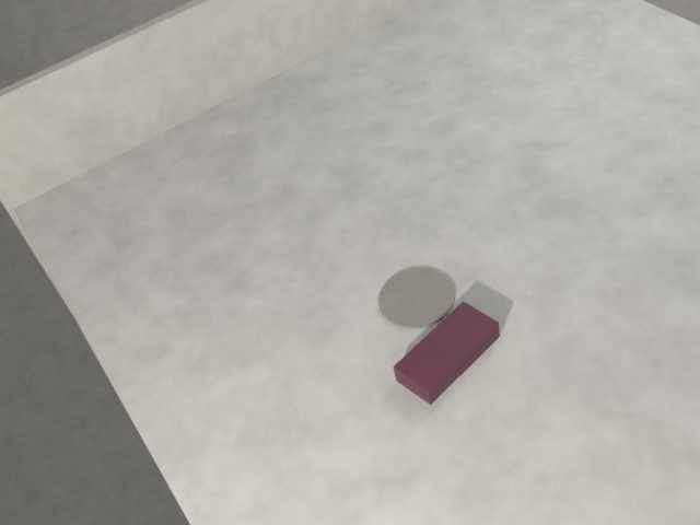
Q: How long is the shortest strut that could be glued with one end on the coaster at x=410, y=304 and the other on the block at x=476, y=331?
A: Approx. 1.9 centimetres
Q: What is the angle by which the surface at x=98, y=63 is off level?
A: Approx. 90°
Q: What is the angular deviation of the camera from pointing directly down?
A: Approx. 45°
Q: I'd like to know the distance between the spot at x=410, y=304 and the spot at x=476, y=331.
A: Approx. 11.3 centimetres
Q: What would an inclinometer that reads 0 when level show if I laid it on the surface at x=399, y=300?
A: Approx. 0°
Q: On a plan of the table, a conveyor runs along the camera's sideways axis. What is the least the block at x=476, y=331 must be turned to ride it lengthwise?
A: Approx. 45°
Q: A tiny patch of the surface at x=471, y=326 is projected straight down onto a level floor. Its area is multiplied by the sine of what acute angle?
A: Approx. 90°
